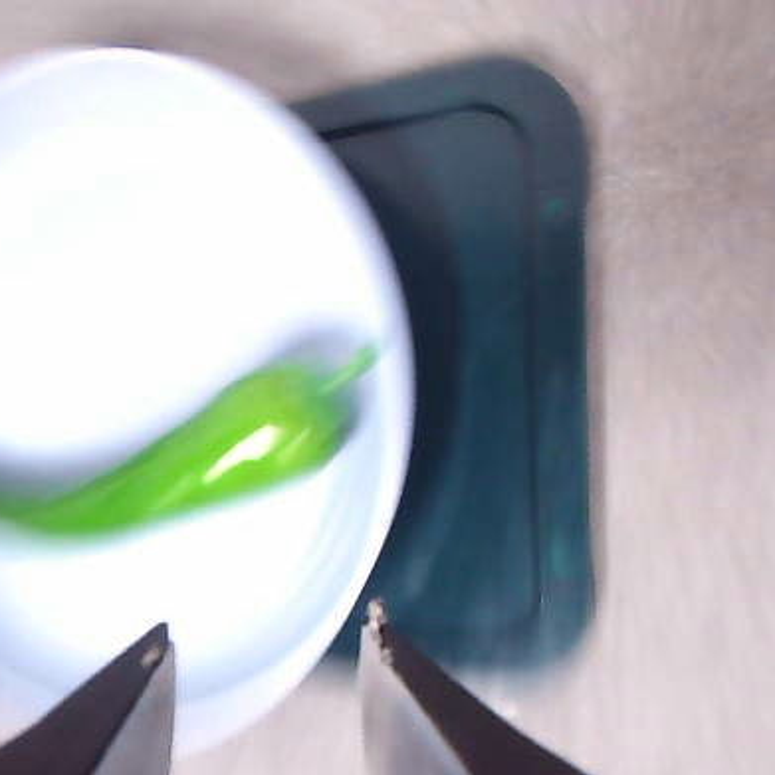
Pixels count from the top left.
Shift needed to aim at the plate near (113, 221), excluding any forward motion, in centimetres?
4.8 to the left, 4.5 up

